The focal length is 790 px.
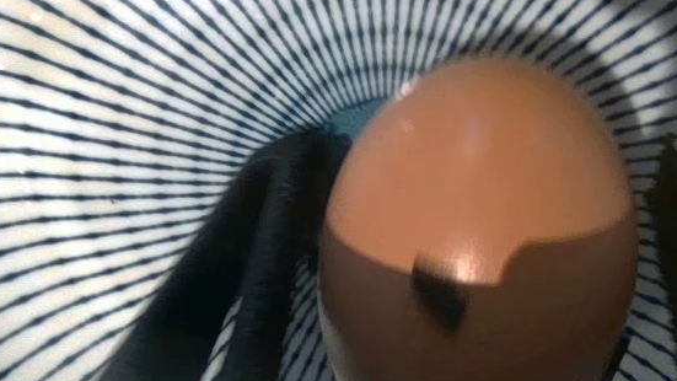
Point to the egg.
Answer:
(478, 256)

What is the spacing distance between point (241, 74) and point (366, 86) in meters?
0.020

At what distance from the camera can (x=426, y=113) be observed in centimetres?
9.9

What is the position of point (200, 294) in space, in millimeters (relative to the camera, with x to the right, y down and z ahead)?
(-16, 12, 94)

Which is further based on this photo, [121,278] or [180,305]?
[121,278]

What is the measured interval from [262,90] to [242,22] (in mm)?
11

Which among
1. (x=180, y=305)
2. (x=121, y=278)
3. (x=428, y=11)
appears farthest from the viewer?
(x=121, y=278)

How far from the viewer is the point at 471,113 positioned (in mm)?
97

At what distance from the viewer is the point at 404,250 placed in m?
0.095

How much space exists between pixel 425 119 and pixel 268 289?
28 mm

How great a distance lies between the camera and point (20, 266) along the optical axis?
0.140 metres

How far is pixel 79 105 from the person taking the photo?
0.131 m

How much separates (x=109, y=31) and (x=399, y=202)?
5.8cm

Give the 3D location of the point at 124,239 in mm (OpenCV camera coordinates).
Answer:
(-37, 8, 141)

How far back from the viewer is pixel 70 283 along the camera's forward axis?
143 millimetres

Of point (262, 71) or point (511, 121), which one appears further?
point (262, 71)

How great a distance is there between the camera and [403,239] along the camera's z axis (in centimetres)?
9.5

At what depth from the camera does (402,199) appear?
9.6cm
